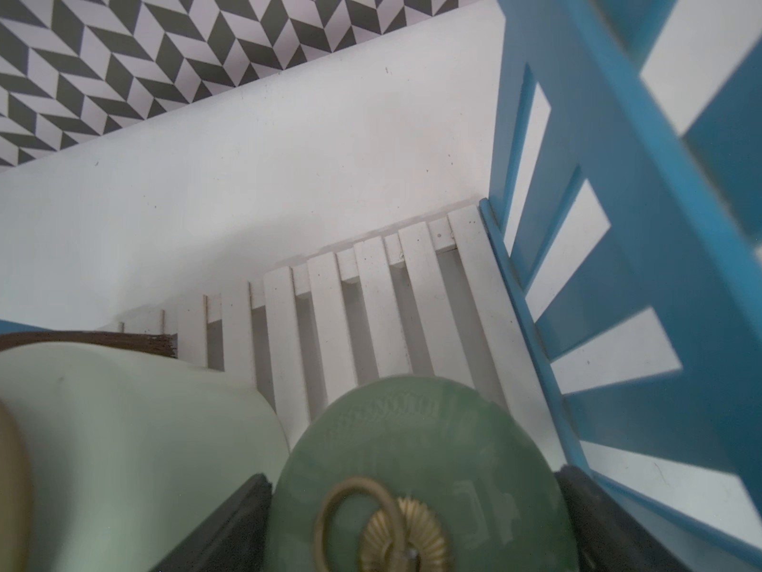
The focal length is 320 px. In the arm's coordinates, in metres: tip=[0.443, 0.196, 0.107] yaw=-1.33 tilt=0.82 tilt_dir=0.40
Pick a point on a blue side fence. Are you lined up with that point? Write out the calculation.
Blue side fence: at (698, 195)
Going straight down, the gripper lands at: (403, 482)
Error right in the picture ≈ 0.060 m
Error up in the picture ≈ 0.053 m
Picture right, in the arm's axes = (cos(yaw), sin(yaw)) = (cos(-1.33), sin(-1.33)) = (0.238, -0.971)
Picture up, in the arm's axes = (-sin(yaw), cos(yaw)) = (0.971, 0.238)
Move = error right * picture right + error up * picture up = 0.060 * (0.238, -0.971) + 0.053 * (0.971, 0.238) = (0.066, -0.046) m
New position = tip + move = (0.443, 0.196) + (0.066, -0.046) = (0.509, 0.150) m
Distance to move = sqrt(0.066^2 + (-0.046)^2) = 0.080 m
Lined up (within 0.02 m)? 0.080 >= 0.02, so no
